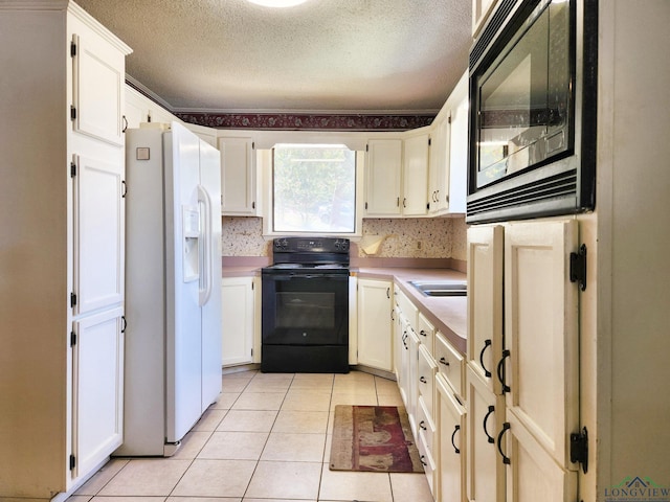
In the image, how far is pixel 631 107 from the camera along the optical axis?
60cm

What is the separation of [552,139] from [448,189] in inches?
84.8

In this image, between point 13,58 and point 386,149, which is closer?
point 13,58

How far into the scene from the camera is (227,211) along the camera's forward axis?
3.73 meters

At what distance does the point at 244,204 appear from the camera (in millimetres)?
3748

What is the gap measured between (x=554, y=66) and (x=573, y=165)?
194 mm

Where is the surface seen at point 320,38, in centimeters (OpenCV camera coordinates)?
(-8, -128, 248)

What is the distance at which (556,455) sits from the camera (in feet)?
2.24

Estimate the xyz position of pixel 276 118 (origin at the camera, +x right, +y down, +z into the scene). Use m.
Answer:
(-0.56, -1.27, 3.95)

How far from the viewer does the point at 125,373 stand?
2.17m

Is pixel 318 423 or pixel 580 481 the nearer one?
pixel 580 481

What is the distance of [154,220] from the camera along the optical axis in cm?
215

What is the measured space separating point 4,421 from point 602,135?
7.50 feet

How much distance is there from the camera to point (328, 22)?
2.31 meters

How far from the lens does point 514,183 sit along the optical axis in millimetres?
871

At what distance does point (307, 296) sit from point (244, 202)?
104cm

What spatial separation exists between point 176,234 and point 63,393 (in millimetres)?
868

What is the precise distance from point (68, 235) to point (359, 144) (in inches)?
102

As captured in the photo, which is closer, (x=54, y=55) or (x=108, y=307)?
(x=54, y=55)

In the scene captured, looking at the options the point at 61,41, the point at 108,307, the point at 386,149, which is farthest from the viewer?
the point at 386,149

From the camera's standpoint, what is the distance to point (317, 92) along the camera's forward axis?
135 inches

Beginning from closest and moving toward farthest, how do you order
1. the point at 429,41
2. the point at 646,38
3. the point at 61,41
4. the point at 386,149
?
the point at 646,38 < the point at 61,41 < the point at 429,41 < the point at 386,149

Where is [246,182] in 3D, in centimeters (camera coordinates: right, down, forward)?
(-80, -62, 375)
